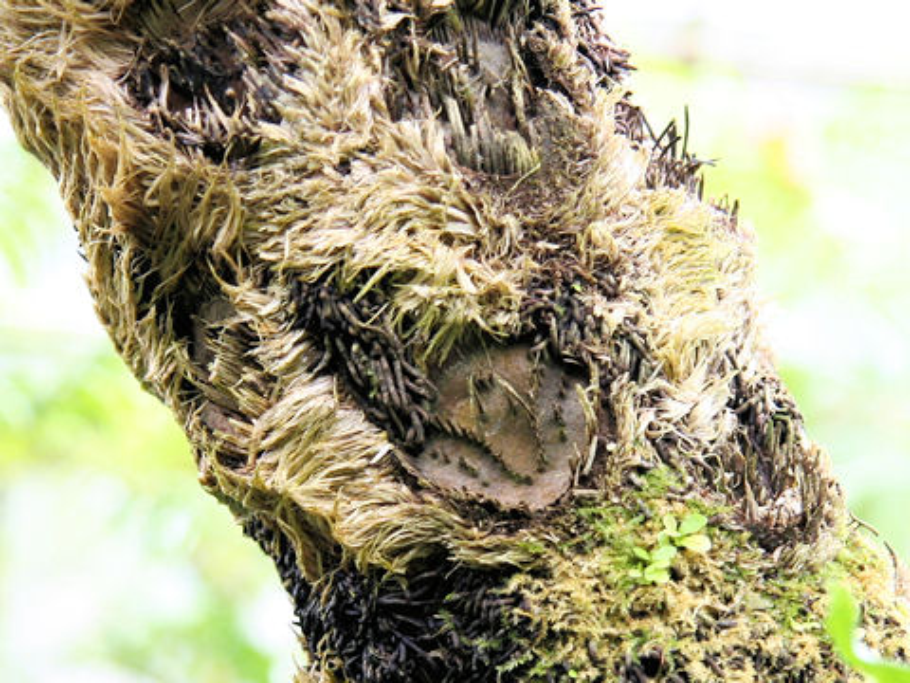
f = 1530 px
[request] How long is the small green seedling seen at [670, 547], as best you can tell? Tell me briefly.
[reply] 1.0 inches or so.
